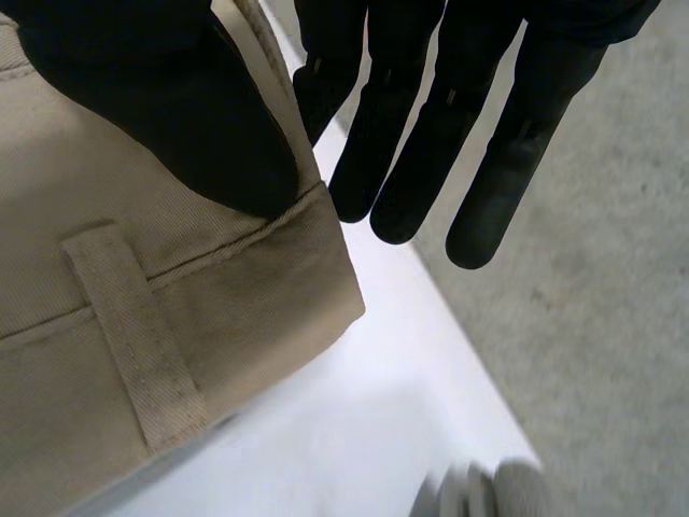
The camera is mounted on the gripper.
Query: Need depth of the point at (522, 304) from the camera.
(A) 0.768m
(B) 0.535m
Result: B
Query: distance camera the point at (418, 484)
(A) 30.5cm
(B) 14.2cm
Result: A
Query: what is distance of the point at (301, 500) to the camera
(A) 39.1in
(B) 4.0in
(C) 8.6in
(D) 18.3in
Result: C
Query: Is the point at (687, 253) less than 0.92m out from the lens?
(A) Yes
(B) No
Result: A
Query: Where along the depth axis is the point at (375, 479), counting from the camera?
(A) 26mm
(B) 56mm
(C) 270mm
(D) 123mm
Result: C
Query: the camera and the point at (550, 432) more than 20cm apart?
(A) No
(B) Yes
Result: B
